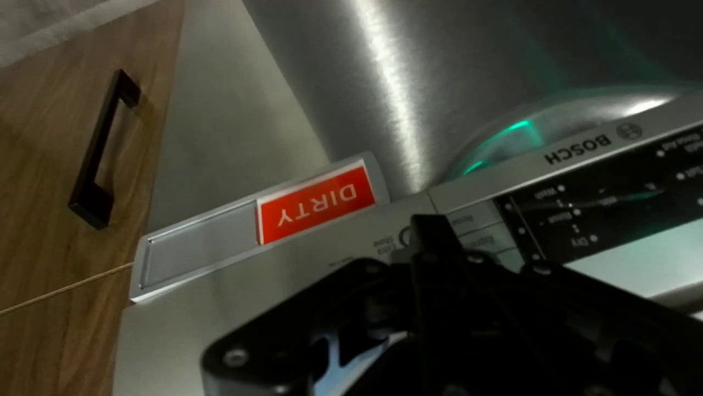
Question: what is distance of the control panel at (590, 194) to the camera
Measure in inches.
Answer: 8.0 inches

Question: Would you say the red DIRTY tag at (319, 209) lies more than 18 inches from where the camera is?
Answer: no

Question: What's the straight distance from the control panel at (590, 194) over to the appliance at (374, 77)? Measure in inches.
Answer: 7.8 inches

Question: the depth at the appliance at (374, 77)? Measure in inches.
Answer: 13.4 inches

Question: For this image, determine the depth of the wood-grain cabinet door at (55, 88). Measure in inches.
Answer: 23.1 inches

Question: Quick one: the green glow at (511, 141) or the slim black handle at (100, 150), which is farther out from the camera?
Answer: the slim black handle

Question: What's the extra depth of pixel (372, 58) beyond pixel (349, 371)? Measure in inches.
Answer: 9.8 inches

